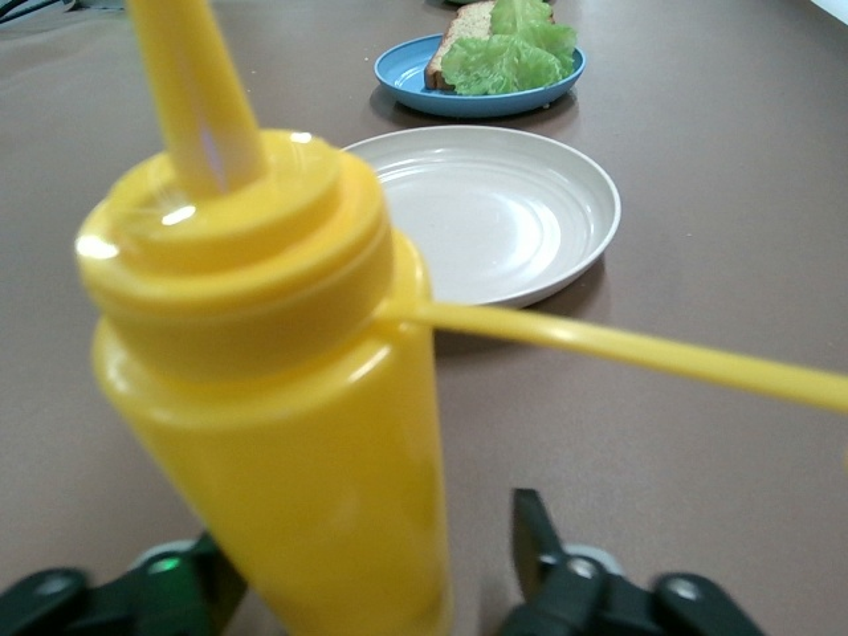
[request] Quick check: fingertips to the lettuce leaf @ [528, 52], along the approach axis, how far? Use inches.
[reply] 12.4 inches
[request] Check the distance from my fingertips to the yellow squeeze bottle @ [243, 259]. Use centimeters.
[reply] 12.8 centimeters
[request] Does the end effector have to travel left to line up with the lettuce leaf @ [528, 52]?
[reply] no
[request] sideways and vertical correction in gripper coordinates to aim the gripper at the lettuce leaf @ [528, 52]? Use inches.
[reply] 4.0 inches right; 10.2 inches up
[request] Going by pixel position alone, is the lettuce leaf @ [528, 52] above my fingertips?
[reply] yes
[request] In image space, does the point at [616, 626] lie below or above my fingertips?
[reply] below
